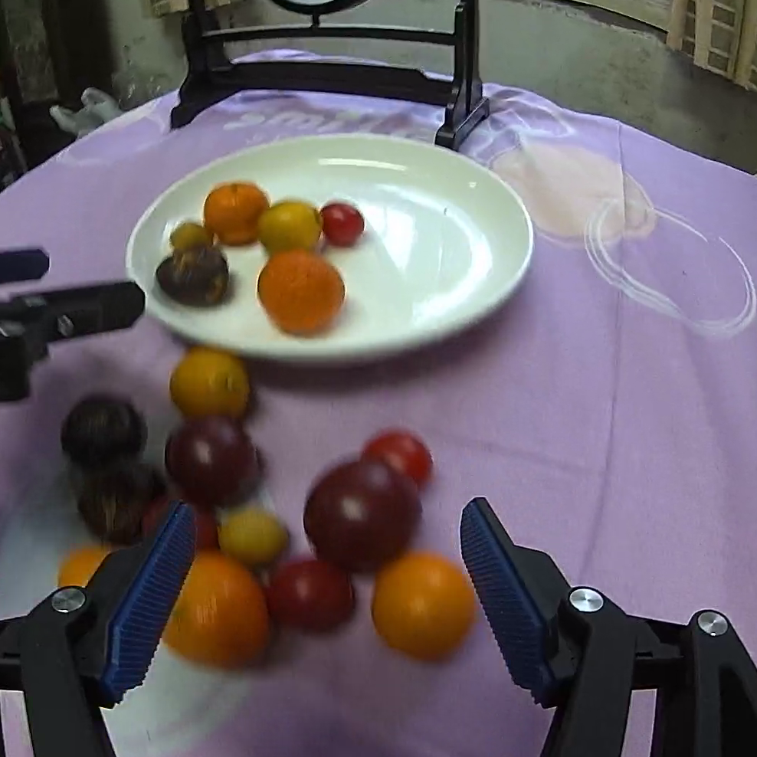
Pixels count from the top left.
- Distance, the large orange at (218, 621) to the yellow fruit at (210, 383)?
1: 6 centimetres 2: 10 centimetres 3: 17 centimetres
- 2
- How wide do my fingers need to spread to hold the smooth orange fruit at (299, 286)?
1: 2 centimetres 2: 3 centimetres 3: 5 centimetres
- 3
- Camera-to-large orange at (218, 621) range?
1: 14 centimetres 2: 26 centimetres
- 1
